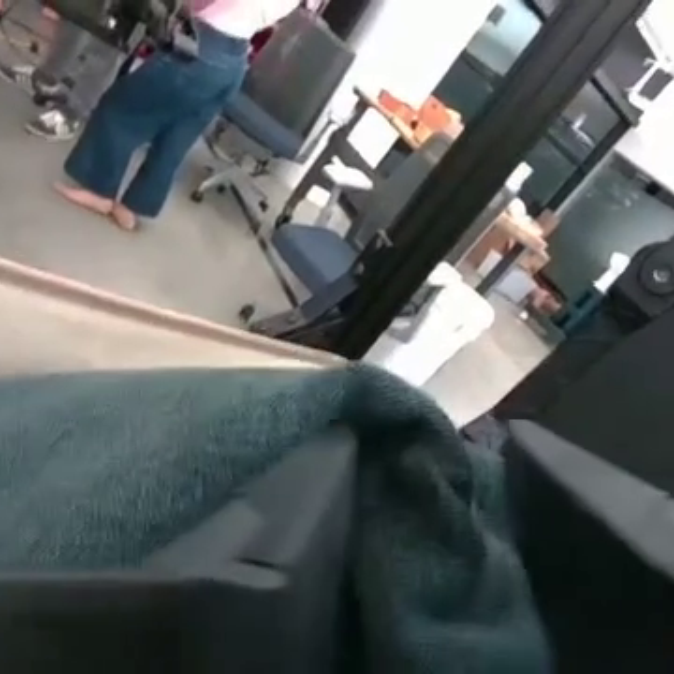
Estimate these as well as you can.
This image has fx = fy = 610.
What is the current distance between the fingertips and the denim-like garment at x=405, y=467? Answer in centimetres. About 0.7 cm
